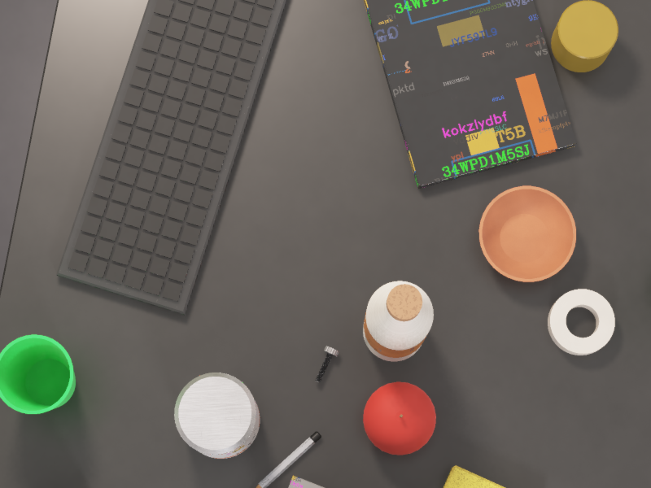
the roll of tape located at [595, 307] est. width: 6 centimeters
the bowl located at [527, 233] real width: 9 centimeters
the bottle located at [397, 320] observed depth: 156 centimeters
